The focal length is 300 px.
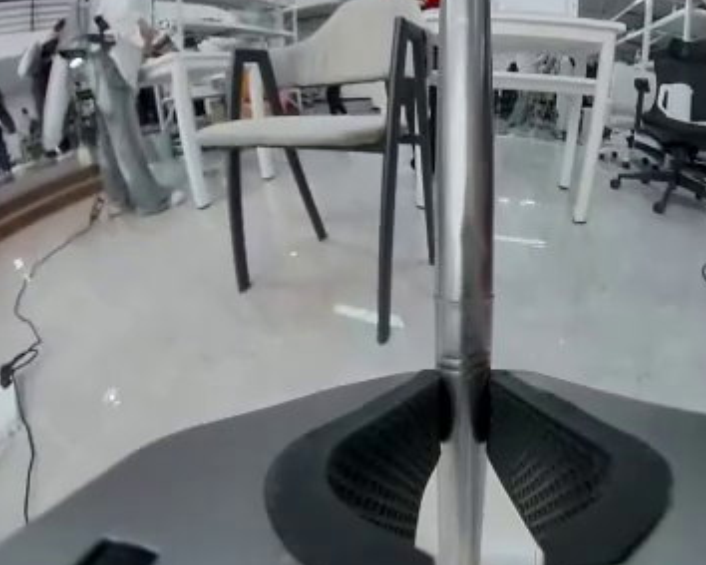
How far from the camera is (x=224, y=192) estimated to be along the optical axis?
5.822 ft

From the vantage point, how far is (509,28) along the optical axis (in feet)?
2.275

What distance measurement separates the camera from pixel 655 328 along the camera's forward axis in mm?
487

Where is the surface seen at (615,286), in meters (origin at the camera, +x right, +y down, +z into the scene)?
(0.718, 0.043, 0.638)

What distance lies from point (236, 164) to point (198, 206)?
94.0 centimetres

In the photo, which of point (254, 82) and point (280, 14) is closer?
point (254, 82)

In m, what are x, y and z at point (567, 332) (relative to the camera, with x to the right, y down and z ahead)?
(0.467, 0.134, 0.568)

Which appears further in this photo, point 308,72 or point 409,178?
point 409,178

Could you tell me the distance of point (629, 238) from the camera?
80.7 centimetres

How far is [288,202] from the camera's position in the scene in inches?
59.45

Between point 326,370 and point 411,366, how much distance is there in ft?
0.565

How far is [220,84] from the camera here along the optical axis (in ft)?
9.812

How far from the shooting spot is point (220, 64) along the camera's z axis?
4.436 feet

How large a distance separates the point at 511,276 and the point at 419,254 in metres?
0.301

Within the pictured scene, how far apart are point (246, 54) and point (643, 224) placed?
5.182ft

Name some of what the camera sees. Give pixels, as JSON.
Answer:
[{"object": "chair", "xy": [322, 124]}, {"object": "handle", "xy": [463, 76]}]

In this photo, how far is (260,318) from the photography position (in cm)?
80.5

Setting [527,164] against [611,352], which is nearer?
[611,352]
